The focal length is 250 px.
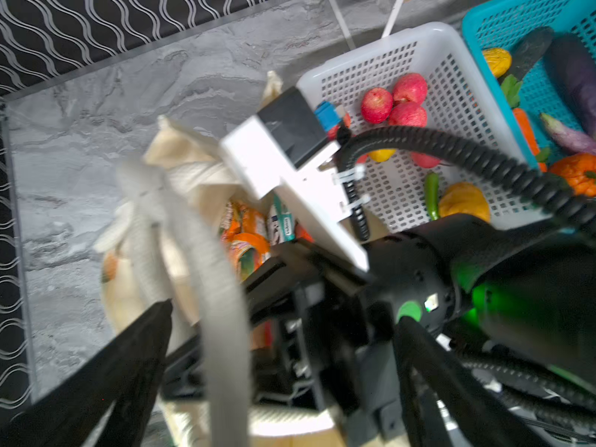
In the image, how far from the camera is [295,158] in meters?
0.12

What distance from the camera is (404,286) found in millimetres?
131

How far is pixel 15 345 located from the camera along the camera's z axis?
1.524ft

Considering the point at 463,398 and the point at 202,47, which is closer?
the point at 463,398

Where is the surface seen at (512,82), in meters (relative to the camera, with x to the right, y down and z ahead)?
(0.365, -0.225, 0.430)

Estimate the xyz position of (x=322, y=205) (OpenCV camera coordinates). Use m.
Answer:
(0.013, -0.010, 0.133)

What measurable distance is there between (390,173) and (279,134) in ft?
1.21

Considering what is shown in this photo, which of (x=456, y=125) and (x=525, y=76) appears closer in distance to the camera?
(x=456, y=125)

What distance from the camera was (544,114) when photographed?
0.43 meters

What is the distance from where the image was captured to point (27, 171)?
0.52m

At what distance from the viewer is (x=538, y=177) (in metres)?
0.10

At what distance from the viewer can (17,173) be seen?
52.1cm

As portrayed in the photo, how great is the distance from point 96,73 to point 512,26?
846mm

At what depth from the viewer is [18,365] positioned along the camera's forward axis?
0.46m

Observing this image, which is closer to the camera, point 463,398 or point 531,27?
point 463,398

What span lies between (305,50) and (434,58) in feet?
0.83

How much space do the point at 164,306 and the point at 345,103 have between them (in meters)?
0.45
